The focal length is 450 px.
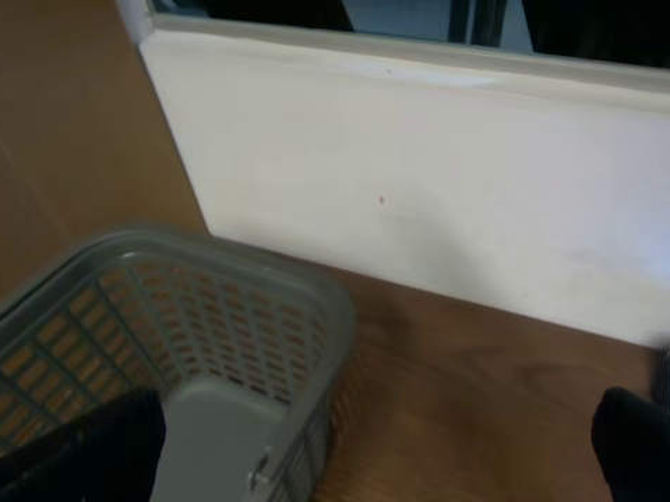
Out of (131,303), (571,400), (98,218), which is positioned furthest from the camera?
(98,218)

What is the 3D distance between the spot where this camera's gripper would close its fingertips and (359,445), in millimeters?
530

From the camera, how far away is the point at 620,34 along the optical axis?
16.94 inches

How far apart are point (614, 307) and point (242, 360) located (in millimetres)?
514

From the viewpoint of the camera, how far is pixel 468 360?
649 mm

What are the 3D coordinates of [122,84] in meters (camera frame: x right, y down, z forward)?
(-0.284, -0.224, 0.631)

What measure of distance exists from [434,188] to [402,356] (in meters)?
0.251

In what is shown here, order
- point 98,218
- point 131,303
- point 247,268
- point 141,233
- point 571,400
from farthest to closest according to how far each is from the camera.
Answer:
point 98,218 → point 571,400 → point 131,303 → point 141,233 → point 247,268

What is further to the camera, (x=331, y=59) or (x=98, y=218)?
(x=98, y=218)

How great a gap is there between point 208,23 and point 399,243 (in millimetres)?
406

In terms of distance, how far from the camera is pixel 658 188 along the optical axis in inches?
18.61

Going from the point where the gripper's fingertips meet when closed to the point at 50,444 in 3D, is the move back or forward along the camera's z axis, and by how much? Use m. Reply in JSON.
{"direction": "back", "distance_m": 0.022}

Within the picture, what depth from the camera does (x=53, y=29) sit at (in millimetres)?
537

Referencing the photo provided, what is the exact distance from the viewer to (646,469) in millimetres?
72

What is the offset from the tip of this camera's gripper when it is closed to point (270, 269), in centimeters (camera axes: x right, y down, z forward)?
(-6.6, -1.7, 32.7)

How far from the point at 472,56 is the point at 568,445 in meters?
0.489

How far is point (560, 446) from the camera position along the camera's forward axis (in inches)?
21.58

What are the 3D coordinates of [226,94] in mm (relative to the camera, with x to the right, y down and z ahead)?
(-148, -218, 641)

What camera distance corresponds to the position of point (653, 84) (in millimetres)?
425

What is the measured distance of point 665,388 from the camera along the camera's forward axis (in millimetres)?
538

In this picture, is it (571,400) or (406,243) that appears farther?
(406,243)

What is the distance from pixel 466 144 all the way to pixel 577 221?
171 millimetres

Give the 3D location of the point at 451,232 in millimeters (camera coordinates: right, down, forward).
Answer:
(169, -27, 643)

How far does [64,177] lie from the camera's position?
58.9cm

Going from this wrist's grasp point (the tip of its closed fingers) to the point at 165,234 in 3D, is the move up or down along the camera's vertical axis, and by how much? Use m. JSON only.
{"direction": "up", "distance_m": 0.050}

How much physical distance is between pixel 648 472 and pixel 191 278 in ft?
1.482

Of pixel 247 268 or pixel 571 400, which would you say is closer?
pixel 247 268
